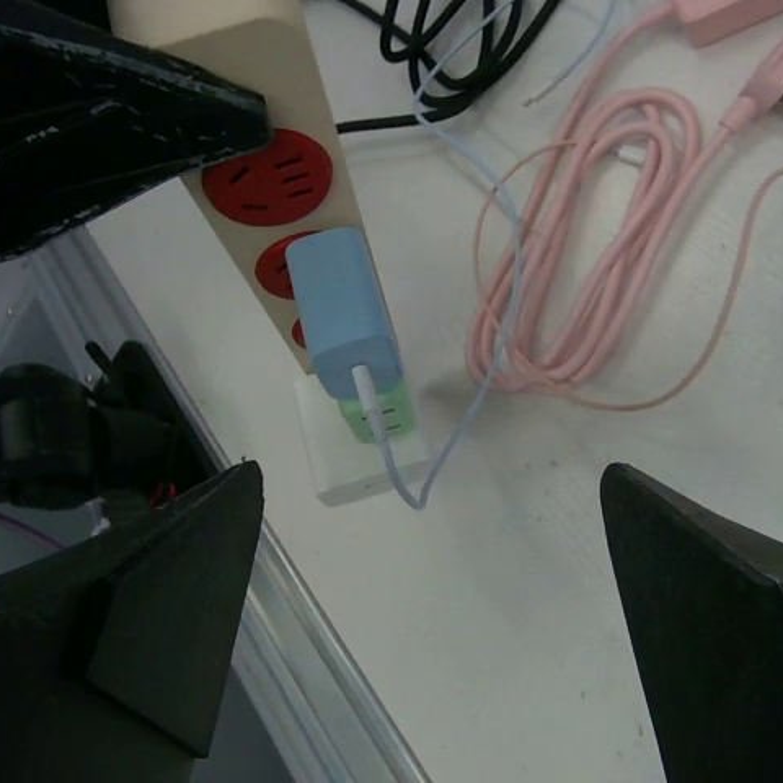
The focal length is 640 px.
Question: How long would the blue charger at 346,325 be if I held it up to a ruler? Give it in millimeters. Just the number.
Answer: 43

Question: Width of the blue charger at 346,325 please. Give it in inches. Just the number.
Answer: 1.0

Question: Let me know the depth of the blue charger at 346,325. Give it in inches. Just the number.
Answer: 7.7

